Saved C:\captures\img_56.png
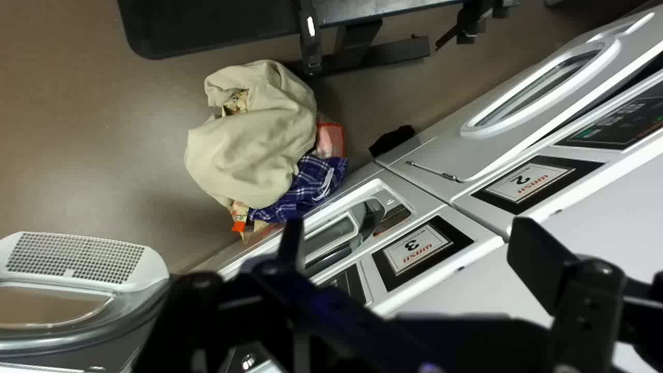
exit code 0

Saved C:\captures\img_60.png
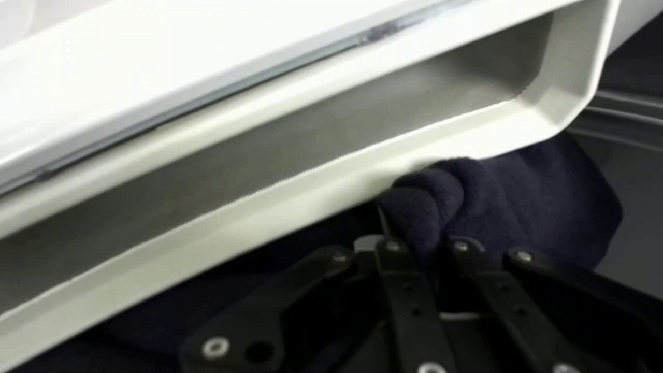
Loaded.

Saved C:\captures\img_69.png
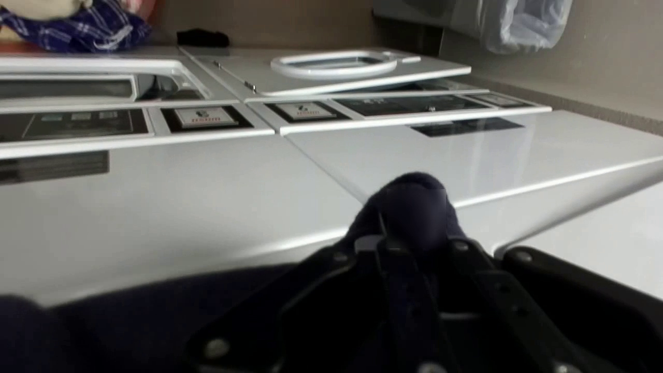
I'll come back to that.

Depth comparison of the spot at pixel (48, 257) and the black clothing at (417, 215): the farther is the spot at pixel (48, 257).
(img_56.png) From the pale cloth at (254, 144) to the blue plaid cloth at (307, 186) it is twenty-one centimetres.
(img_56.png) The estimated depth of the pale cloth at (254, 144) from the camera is one hundred fourteen centimetres.
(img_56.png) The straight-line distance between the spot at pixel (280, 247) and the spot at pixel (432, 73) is one hundred forty-four centimetres.
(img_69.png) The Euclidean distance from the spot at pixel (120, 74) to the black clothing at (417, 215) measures one hundred eleven centimetres.
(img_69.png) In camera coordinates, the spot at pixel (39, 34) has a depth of ninety-eight centimetres.
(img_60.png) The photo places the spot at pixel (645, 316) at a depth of nine centimetres.
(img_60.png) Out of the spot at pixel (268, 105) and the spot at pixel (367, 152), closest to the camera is the spot at pixel (268, 105).
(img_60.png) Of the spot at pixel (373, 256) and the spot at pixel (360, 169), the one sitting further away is the spot at pixel (360, 169).
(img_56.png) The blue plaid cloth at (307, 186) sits one hundred twenty-one centimetres from the camera.
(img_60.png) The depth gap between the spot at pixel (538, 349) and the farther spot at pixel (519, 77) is eleven centimetres.
